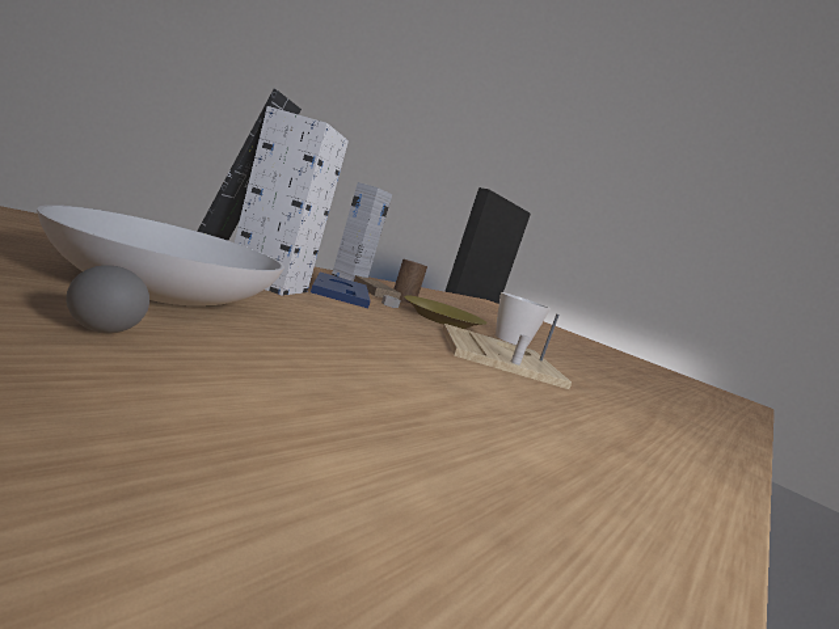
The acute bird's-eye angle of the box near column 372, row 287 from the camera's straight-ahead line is 35 degrees.
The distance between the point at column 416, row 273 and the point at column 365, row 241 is 12.2 centimetres.
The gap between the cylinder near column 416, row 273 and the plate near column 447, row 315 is 3.1 centimetres.
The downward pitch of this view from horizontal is 9 degrees.
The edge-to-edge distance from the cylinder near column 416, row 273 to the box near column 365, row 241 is 7.6 centimetres.
